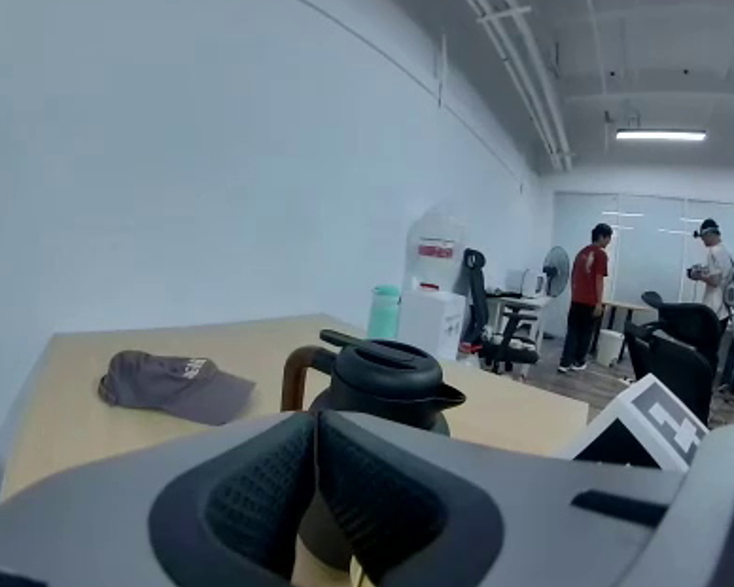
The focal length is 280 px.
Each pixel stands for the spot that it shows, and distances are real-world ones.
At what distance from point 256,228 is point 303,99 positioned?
59.1 cm

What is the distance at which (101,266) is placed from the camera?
2.073 ft

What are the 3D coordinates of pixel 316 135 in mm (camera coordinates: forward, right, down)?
(1113, -199, -678)

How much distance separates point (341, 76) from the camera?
1.144m

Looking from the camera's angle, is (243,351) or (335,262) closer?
(243,351)

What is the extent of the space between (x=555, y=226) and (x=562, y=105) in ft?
5.776

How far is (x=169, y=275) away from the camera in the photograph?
797mm

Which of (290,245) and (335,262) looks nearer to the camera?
(290,245)

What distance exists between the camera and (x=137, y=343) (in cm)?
66.0

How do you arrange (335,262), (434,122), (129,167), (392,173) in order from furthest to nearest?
(434,122), (392,173), (335,262), (129,167)

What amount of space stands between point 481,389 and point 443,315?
2.941 feet

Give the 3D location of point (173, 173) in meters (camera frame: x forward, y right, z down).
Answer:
(0.735, -0.607, -0.382)

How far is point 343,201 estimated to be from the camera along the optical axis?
1297mm

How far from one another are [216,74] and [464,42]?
91.24 inches

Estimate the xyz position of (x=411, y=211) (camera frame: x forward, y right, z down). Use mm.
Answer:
(1710, 276, -494)

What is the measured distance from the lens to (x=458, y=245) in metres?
1.691

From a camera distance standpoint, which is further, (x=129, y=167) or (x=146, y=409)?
(x=129, y=167)

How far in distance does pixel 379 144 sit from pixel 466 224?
72.3 cm

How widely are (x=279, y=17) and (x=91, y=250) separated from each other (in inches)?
45.58

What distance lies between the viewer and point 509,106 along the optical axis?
2.893m

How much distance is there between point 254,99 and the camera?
874mm

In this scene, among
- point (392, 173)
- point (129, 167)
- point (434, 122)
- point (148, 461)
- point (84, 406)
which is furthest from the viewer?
point (434, 122)

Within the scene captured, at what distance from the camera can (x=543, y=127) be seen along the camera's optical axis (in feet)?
9.321
